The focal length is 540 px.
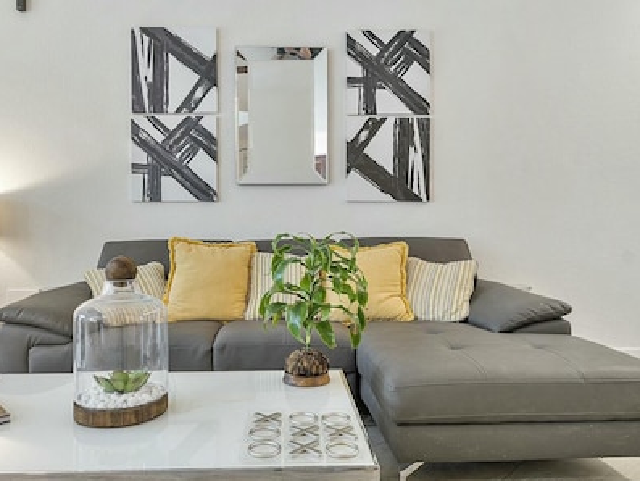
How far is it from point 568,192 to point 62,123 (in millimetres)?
3256

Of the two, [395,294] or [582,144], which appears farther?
[582,144]

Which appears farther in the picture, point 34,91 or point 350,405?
point 34,91

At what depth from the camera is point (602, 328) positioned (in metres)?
3.58

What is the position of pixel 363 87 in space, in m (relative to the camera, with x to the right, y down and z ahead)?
(0.27, -0.96, 3.36)

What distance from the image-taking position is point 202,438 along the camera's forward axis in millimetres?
1318

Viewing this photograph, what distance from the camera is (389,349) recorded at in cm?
216

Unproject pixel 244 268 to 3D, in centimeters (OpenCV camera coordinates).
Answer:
(-40, 15, 286)

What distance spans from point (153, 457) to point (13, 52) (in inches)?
122

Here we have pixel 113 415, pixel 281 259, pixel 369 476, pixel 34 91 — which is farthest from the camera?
pixel 34 91

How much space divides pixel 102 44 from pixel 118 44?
0.33 ft

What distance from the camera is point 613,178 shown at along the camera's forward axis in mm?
3544

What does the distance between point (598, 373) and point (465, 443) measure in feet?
1.69

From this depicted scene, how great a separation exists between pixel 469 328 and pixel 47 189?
263 centimetres

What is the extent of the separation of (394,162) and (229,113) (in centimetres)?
108

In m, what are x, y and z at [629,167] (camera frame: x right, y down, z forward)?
(2.00, -0.48, 3.55)

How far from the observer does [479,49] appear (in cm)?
345

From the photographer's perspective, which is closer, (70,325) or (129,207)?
(70,325)

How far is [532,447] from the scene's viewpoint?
1881 mm

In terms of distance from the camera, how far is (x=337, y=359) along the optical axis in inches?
95.1

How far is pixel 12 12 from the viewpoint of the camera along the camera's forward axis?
3282mm

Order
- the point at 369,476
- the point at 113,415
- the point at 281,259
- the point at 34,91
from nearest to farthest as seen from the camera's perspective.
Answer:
the point at 369,476 → the point at 113,415 → the point at 281,259 → the point at 34,91

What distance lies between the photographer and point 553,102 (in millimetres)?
3504
